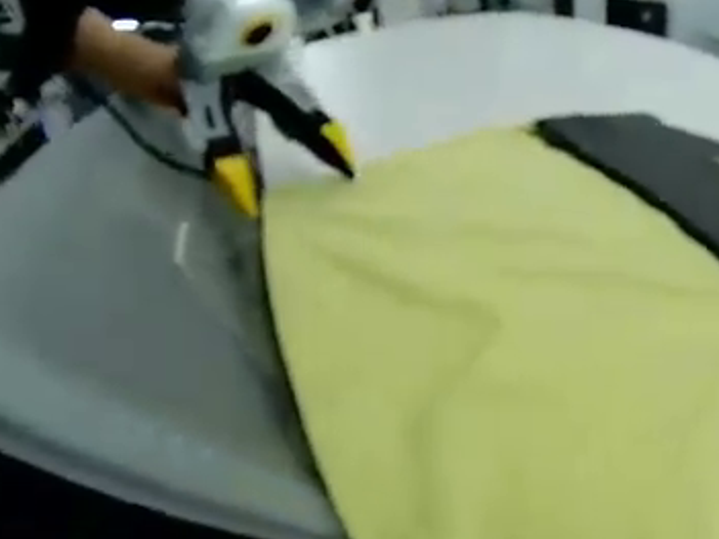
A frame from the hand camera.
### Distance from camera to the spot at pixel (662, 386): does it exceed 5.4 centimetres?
yes

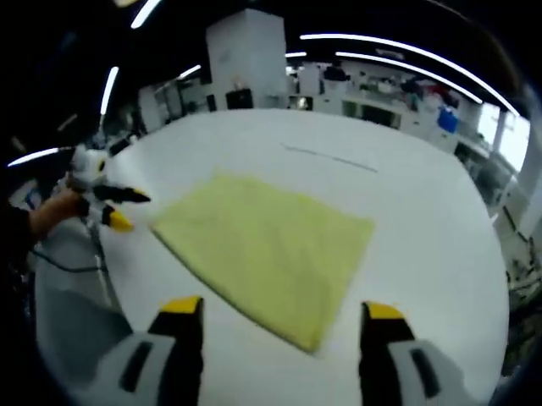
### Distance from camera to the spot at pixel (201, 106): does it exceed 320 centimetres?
yes

